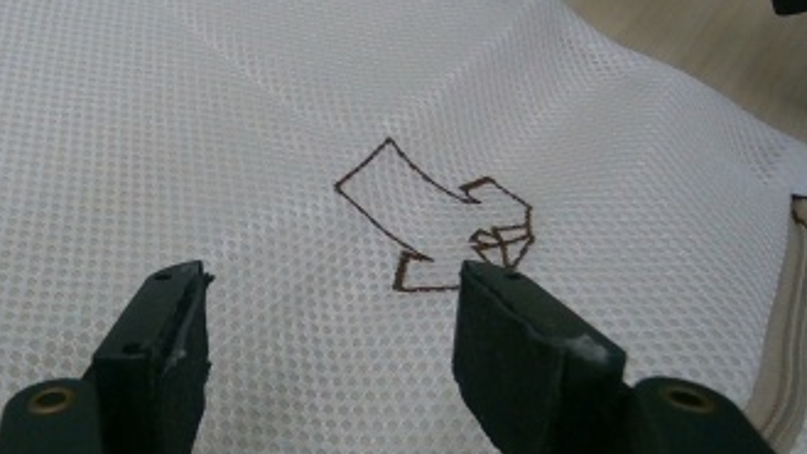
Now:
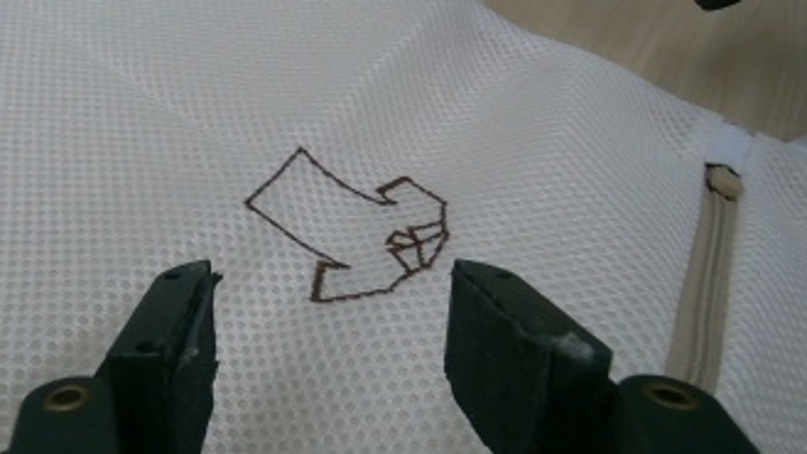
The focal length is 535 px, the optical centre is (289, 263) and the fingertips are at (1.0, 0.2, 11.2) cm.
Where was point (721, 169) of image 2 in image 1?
out of view
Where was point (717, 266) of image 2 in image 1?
[806, 297]
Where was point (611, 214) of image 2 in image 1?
[699, 235]
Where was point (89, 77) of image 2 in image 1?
[184, 47]
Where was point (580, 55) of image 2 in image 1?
[669, 72]
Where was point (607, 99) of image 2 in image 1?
[695, 120]
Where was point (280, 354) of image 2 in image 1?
[362, 337]
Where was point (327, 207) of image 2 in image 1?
[412, 199]
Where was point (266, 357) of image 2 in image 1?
[347, 338]
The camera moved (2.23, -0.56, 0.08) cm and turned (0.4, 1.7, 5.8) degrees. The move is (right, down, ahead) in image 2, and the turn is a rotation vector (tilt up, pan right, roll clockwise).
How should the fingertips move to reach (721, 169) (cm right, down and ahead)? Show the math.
Match in image 1: out of view, so can't triangulate
Estimated depth ≈ 21.2 cm
Right of the camera ≈ 17.4 cm
Down from the camera ≈ -3.8 cm
Offset = (right, down, depth) - fingertips = (17.4, -3.8, 21.2) - (1.0, 0.2, 11.2) = (16.4, -4.0, 10.0) cm
Between the fingers? no
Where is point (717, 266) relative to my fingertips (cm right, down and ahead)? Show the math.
Match in image 1: (806, 297)
Lens distortion: small
Corrected for the turn = (806, 297) rotated by (-0.4, -1.7, -5.8) degrees = (777, 250)
Parallax in x = 777 - 717 = 60 px
Pixels from centre = 777 - 289 = 488 px
Depth = (focal length · move right - pixels from centre · move ahead) / parallax = (535 · 2.23 - 488 · 0.08) / 60 = (1193.05 - 39.04) / 60 = 1154.01 / 60 = 19.2 cm
Right of the camera ≈ 15.6 cm
Down from the camera ≈ 0.1 cm
Offset = (right, down, depth) - fingertips = (15.6, 0.1, 19.2) - (1.0, 0.2, 11.2) = (14.6, -0.1, 8.0) cm
Between the fingers? no
